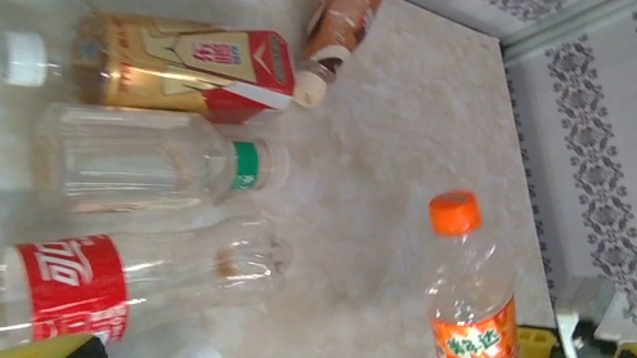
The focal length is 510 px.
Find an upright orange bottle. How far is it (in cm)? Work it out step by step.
Location: (472, 317)
Edges: (428, 285), (513, 281)
Span in pixels = √((513 − 428)² + (285 − 281)²) = 85 px
Physical span ≈ 5.1 cm
Distance = focal length × physical span ÷ span in pixels = 510 × 5.1 ÷ 85 = 30.6 cm
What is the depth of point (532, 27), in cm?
79.0
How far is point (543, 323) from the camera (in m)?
0.677
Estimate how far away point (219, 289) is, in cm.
35.0
